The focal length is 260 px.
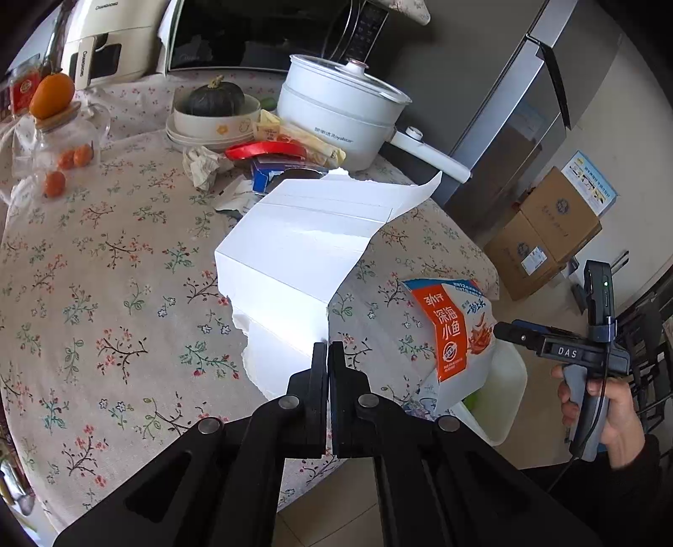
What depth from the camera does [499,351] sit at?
443 mm

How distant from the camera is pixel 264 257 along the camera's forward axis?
0.466 ft

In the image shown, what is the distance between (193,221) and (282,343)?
213 millimetres

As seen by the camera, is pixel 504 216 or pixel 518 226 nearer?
pixel 518 226

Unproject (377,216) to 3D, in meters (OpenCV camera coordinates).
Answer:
(0.026, -0.036, 0.135)

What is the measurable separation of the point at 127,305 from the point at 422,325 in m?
0.323

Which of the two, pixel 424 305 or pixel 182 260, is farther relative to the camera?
pixel 424 305

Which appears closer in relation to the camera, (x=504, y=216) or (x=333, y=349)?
(x=333, y=349)

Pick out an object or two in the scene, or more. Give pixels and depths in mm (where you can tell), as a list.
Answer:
- flattened white carton [307, 248]: 138 mm
- white pot [337, 114]: 333 mm
- bin [509, 391]: 399 mm
- bowl [203, 127]: 293 mm
- red lid [265, 150]: 279 mm
- glass jar [59, 143]

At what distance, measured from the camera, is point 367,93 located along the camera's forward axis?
301 mm

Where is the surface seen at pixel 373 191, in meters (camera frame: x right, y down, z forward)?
(0.026, -0.054, 0.143)

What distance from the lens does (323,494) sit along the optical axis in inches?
15.28

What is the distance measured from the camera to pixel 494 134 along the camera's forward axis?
43.5 centimetres

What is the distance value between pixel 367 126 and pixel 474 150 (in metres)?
0.326

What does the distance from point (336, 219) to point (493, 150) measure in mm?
610

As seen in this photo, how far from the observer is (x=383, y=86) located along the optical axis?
37.7cm

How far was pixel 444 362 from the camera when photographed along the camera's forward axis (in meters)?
0.274

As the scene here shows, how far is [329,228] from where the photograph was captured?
14.0 cm
